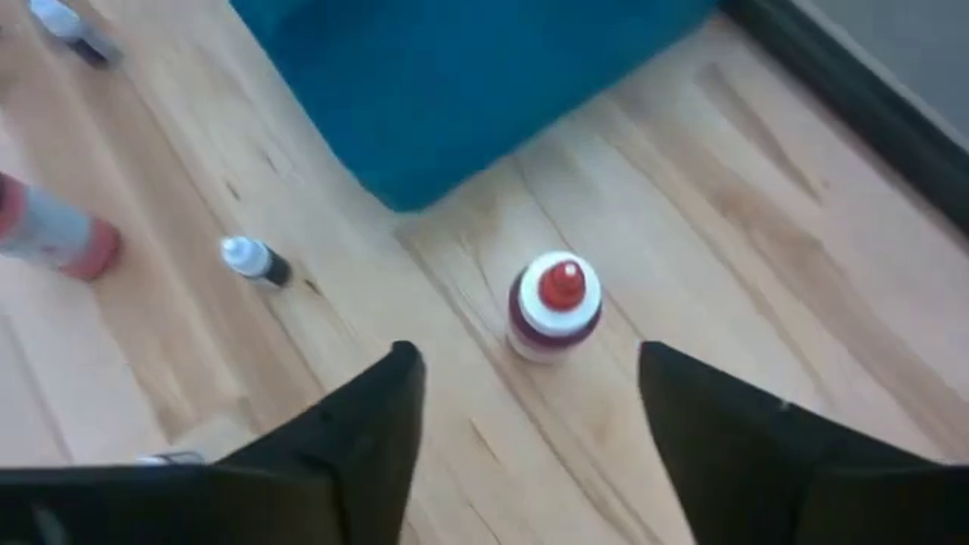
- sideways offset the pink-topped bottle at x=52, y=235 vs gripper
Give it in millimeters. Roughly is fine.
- 221 millimetres left
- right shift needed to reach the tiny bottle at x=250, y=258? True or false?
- False
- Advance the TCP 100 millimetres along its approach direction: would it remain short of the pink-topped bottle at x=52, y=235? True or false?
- True
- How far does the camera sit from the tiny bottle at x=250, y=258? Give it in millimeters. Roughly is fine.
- About 233 millimetres
